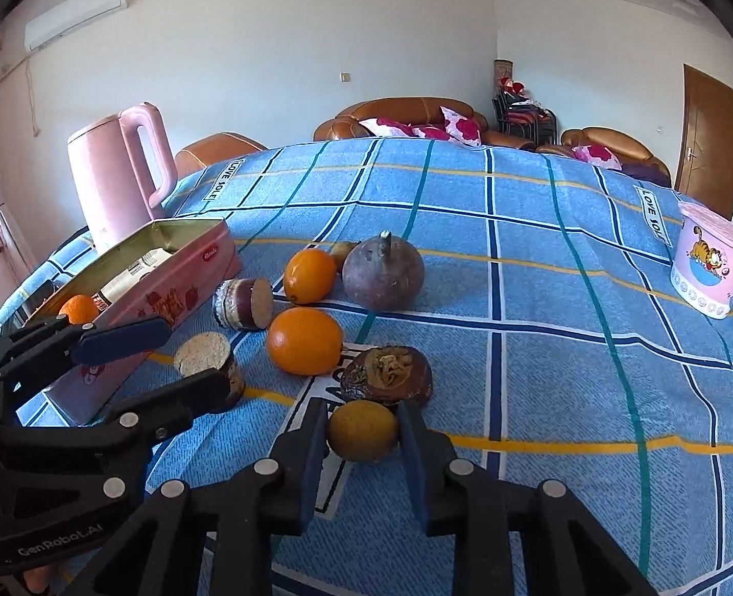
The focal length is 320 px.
The actual distance between pixel (617, 408) and pixel (175, 216) is close to 57 centimeters.
The distance from the camera to pixel (323, 274) is 20 centimeters.
The camera is separated from pixel (442, 558) by 8 centimeters.
